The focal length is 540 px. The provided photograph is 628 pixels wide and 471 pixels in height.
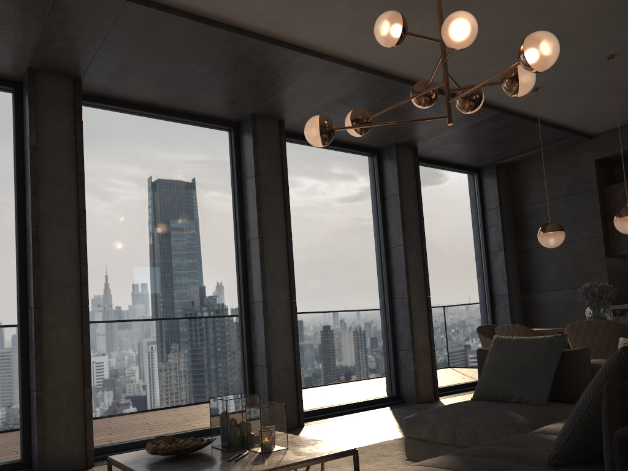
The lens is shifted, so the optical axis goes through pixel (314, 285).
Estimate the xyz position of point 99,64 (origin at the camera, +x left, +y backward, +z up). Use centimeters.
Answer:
(162, -409, 167)

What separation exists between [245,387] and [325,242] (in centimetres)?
181

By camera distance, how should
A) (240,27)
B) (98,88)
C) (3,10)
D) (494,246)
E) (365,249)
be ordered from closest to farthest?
1. (3,10)
2. (240,27)
3. (98,88)
4. (365,249)
5. (494,246)

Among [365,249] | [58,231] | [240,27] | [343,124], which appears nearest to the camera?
[240,27]

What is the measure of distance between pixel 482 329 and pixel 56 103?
4.39 metres

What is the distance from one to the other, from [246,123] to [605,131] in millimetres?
4395

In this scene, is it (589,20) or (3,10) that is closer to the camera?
(3,10)

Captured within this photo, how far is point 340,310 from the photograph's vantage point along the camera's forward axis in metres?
5.94

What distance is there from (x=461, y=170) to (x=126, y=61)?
15.7 ft

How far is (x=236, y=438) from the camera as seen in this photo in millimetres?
2749

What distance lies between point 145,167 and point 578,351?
3.76 metres

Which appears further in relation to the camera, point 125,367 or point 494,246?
point 494,246

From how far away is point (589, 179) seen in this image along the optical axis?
672cm

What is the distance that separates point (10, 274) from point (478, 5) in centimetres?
393

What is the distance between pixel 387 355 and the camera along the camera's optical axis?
629 cm

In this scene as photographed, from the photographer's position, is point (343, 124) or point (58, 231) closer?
point (58, 231)

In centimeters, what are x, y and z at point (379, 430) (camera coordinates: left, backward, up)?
(-56, -467, -126)

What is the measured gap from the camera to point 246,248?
5268 mm

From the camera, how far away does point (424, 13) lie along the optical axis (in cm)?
380

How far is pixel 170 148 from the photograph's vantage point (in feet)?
16.3

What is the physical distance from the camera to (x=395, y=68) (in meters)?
4.58

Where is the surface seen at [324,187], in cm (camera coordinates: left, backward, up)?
(-12, -600, 108)

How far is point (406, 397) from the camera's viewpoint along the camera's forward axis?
619cm
